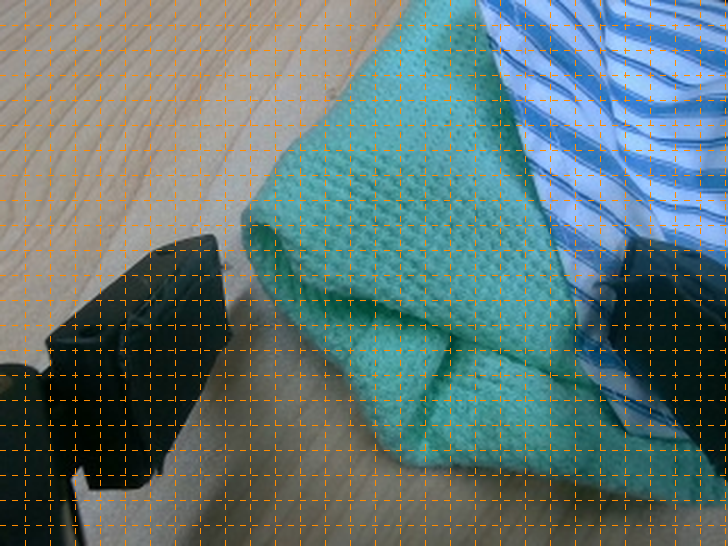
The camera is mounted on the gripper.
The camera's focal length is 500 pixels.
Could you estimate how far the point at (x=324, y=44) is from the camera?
131 mm
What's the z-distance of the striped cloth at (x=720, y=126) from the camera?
97 mm
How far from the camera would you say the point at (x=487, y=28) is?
81 mm
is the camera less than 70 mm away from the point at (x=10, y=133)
nope
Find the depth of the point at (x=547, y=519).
90 mm
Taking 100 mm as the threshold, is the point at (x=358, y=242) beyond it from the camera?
nope
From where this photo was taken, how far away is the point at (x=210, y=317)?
86 mm
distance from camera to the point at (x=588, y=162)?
86 mm
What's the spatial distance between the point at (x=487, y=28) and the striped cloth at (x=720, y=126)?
55 mm
